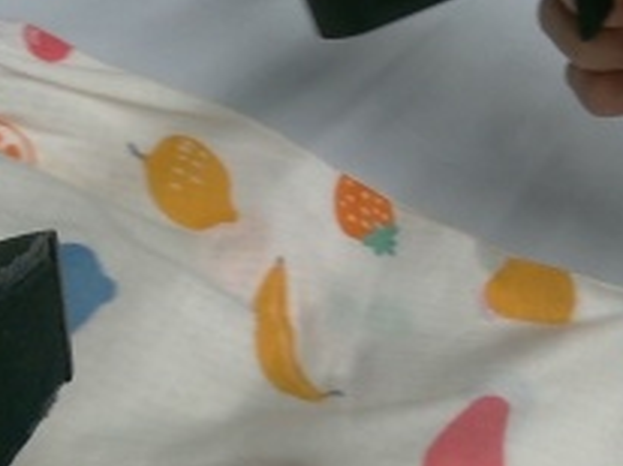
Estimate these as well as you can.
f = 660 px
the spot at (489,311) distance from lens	21.7 centimetres
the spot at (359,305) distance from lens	20.5 centimetres
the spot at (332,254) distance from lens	21.3 centimetres
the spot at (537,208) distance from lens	24.8 centimetres
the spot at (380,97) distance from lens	26.0 centimetres
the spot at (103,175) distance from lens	20.0 centimetres
